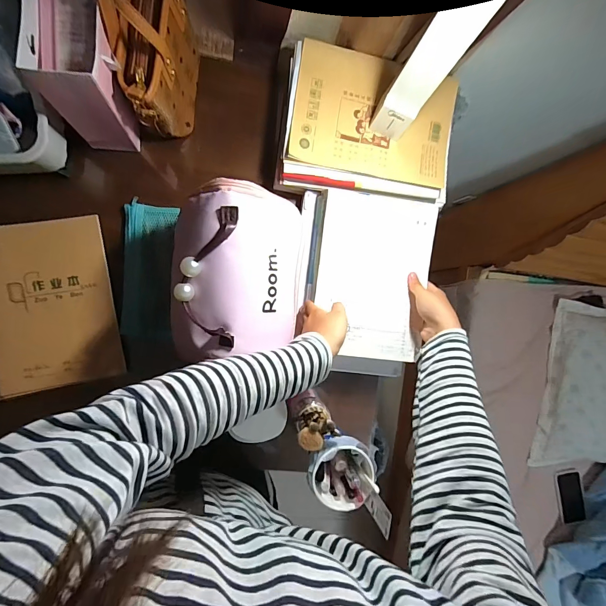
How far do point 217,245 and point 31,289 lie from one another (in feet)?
1.15

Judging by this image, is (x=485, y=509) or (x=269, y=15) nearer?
(x=485, y=509)

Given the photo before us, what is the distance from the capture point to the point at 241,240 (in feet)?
1.36

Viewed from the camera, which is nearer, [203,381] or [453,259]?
[203,381]

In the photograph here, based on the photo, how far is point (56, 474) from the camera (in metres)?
0.20

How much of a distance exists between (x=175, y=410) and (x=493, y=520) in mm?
320

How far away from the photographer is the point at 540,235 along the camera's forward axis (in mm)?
851

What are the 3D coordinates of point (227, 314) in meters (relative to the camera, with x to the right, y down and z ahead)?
(-0.093, 0.015, 0.422)

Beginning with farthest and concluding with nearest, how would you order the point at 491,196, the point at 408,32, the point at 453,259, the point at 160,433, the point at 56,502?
the point at 453,259 → the point at 491,196 → the point at 408,32 → the point at 160,433 → the point at 56,502

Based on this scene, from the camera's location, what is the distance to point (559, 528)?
1054 millimetres

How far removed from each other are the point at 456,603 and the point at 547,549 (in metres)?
1.16

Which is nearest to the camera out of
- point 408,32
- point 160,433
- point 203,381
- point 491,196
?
point 160,433

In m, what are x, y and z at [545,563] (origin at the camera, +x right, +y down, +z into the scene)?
(0.742, 0.797, 1.051)

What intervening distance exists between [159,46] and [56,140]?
0.22 metres

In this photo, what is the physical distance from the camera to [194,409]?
31.0 centimetres

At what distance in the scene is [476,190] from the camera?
1039 millimetres

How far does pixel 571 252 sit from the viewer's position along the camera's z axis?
937mm

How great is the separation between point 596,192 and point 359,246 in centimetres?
56.0

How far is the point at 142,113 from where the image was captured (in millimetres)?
452

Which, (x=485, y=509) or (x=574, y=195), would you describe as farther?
(x=574, y=195)

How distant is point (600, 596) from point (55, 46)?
5.680ft

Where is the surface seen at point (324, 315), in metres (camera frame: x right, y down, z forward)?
(0.029, 0.017, 0.469)

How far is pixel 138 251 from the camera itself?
0.56 meters
